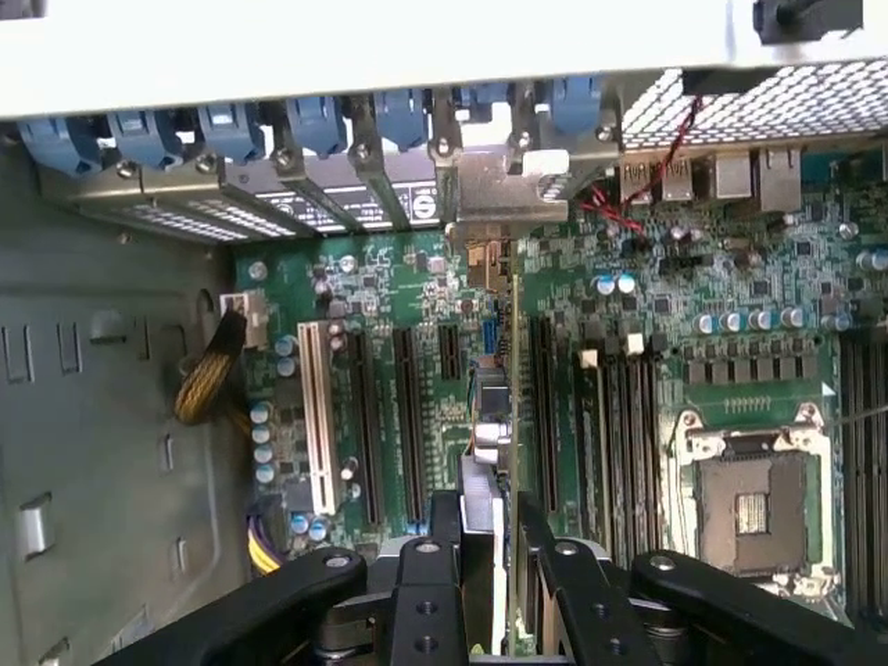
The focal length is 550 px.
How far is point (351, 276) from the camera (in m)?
0.25
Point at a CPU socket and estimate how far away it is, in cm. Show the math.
Pixel: (749, 507)
Endpoints: (664, 508), (833, 500)
Span in the image = sqrt((833 - 664)^2 + (508 - 500)^2) = 169 px
Real span: about 8.0 cm
Depth = focal length * real span / span in the image = 550 * 8.0 / 169 = 26.0 cm
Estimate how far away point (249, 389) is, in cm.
25.2
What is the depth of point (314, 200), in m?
0.17
